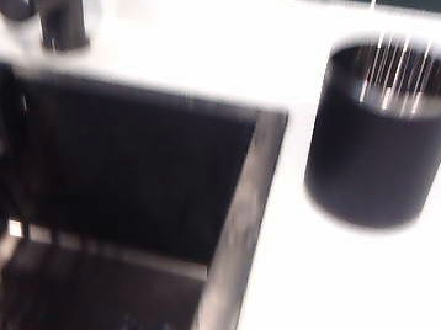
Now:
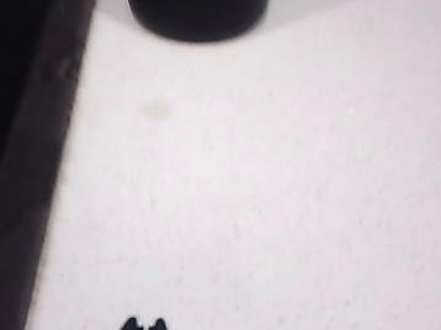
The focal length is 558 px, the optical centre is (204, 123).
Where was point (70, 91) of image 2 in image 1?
[253, 256]
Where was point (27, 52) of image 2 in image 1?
[209, 180]
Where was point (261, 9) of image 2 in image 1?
[417, 211]
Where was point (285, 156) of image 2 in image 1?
out of view
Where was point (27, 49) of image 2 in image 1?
[210, 178]
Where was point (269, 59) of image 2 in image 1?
[418, 256]
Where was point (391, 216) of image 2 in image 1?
out of view
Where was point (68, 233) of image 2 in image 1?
out of view
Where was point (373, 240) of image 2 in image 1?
out of view
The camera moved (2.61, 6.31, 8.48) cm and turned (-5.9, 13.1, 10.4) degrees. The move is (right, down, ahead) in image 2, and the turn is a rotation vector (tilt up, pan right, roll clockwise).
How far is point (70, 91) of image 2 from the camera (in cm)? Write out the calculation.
In image 1: (253, 256)
Lens distortion: small
Without the rotation = (253, 256) rotated by (5.9, -13.1, -10.4) degrees = (143, 197)
Shift in y = 197 - 91 = 106 px
Pixels from centre = 197 - 123 = 74 px
Depth = (focal length * move down - pixels from centre * move ahead) / shift = (558 * 6.31 - 74 * 8.48) / 106 = (3520.98 - 627.52) / 106 = 2893.46 / 106 = 27.3 cm
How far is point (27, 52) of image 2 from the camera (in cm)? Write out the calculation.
In image 1: (209, 180)
Lens distortion: small
Without the rotation = (209, 180) rotated by (5.9, -13.1, -10.4) degrees = (86, 133)
Shift in y = 133 - 52 = 81 px
Pixels from centre = 133 - 123 = 10 px
Depth = (focal length * move down - pixels from centre * move ahead) / shift = (558 * 6.31 - 10 * 8.48) / 81 = (3520.98 - 84.8) / 81 = 3436.18 / 81 = 42.4 cm
